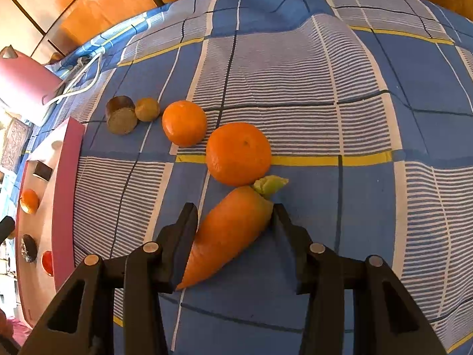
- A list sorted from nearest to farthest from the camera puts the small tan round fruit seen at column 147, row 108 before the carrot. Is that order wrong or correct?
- Wrong.
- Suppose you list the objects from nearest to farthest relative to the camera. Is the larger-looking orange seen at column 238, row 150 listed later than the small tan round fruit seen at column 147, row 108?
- No.
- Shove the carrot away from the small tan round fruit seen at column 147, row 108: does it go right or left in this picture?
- Right.
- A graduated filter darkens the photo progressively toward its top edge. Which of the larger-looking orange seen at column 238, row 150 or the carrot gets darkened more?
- The larger-looking orange.
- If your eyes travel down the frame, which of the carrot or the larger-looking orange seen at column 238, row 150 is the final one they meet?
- The carrot.
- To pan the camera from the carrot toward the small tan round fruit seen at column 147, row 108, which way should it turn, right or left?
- Left.
